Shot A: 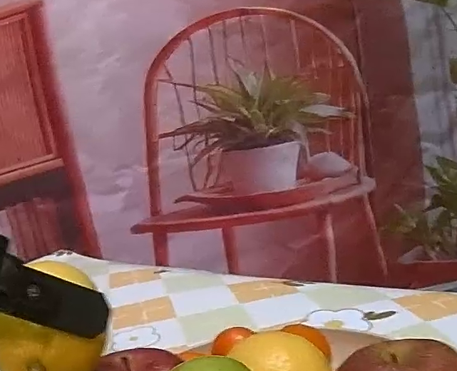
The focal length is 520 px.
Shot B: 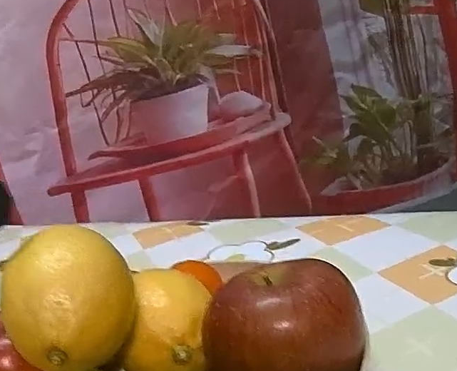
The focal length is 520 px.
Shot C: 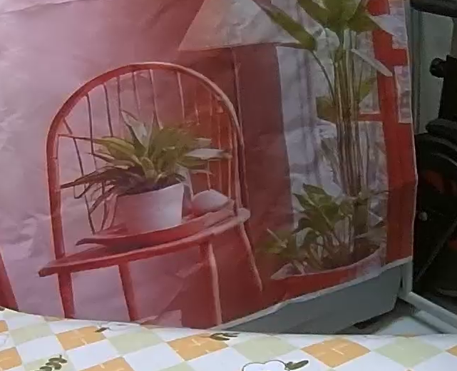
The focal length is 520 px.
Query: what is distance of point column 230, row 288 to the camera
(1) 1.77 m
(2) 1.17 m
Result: 2
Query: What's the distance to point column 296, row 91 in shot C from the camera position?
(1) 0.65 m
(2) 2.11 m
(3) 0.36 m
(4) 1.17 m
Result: 4
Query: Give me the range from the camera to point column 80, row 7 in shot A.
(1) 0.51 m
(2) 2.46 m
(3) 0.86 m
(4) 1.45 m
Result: 3
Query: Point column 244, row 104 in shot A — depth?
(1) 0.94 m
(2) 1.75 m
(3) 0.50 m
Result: 1
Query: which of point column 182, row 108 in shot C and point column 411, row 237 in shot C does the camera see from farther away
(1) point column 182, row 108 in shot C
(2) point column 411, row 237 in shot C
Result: 2
